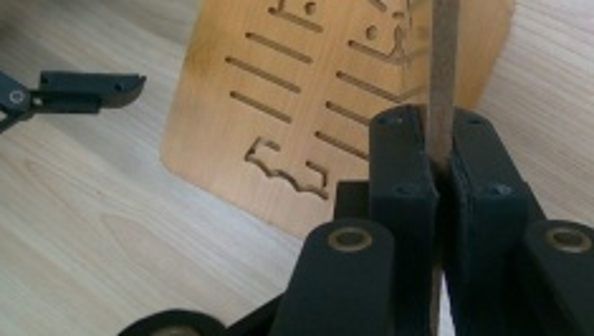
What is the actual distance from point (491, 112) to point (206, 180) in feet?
0.477

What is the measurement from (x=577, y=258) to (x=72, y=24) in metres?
0.308

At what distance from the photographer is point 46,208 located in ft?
1.149

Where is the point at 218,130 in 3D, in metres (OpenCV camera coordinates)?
(-0.037, -0.019, 0.280)

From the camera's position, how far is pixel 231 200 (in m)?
0.285

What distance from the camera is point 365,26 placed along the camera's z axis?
23.7 centimetres

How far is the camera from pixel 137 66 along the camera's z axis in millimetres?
302

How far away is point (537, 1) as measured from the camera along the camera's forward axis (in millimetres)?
211

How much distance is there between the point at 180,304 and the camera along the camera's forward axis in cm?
32.2

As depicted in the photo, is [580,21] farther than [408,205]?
Yes

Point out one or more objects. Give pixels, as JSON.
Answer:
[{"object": "board", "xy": [433, 6]}]

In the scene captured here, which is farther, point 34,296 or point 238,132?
point 34,296

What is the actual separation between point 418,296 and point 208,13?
0.716ft

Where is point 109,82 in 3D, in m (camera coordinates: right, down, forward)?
(-0.076, -0.036, 0.240)

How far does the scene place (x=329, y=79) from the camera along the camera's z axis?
0.249 m

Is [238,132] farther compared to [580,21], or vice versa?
[238,132]

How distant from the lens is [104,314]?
0.347 m

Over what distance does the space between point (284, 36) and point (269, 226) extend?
9.6 centimetres
